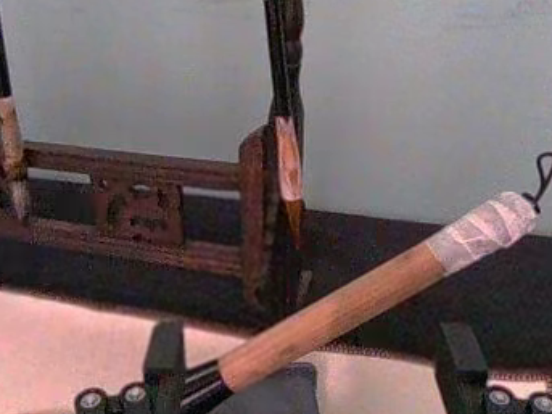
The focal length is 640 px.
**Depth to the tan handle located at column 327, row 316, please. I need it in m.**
The tan handle located at column 327, row 316 sits about 0.211 m away.

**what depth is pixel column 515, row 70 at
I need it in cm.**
Somewhere near 39.8 cm.

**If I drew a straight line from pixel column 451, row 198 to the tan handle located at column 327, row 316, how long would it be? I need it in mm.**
My estimate is 266 mm.

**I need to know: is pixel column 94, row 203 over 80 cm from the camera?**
no

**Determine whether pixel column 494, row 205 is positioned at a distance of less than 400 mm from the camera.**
yes

